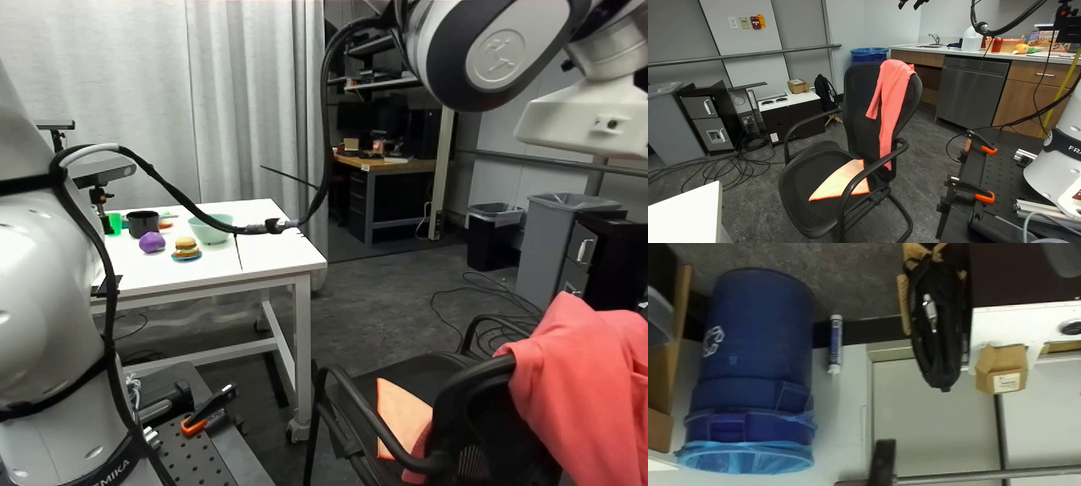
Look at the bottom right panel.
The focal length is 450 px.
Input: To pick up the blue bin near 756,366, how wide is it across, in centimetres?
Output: Probably around 52 cm.
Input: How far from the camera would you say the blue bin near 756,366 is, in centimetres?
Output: Its depth is about 213 cm.
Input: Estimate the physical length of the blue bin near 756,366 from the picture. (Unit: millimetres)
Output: That's around 1030 mm.
